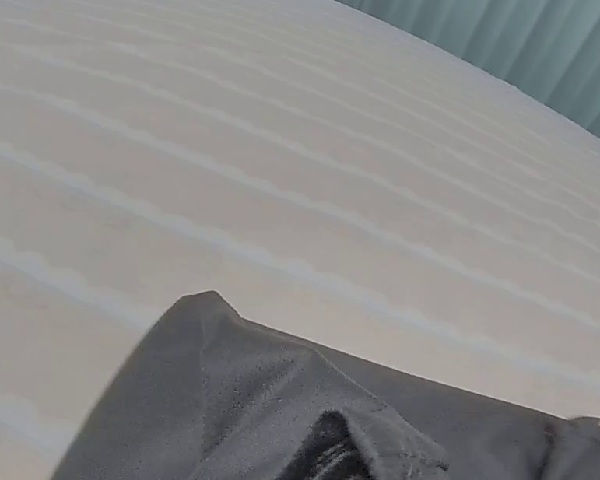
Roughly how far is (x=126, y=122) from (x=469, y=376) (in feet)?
1.158

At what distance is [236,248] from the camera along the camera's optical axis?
0.278m

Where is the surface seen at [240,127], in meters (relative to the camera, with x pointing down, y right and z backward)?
(-0.108, -0.060, -0.404)

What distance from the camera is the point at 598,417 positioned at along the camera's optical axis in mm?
216

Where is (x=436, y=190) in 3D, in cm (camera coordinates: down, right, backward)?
(-5.4, 13.9, -40.8)

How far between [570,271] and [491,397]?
22.6 cm

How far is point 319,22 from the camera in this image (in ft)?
2.898

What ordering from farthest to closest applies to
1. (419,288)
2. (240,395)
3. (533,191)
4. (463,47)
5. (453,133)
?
(463,47)
(453,133)
(533,191)
(419,288)
(240,395)

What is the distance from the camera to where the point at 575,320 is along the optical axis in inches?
11.79

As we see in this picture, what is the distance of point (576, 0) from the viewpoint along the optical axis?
1097 millimetres

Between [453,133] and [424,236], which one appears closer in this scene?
[424,236]

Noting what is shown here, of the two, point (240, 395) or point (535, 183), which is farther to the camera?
point (535, 183)

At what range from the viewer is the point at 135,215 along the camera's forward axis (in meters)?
0.284

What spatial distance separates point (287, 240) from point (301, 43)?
52.8cm

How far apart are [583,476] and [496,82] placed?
112.9 cm

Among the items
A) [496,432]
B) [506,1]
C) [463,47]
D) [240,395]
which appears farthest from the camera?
[463,47]

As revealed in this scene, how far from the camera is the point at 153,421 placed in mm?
166

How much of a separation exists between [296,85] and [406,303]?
356 mm

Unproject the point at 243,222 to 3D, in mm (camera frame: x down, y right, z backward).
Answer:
(-12, -40, -300)

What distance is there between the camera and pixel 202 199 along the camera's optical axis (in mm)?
310

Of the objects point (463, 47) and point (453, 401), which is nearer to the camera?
point (453, 401)

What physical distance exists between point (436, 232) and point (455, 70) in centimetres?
78.8

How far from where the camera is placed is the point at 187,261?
0.261m
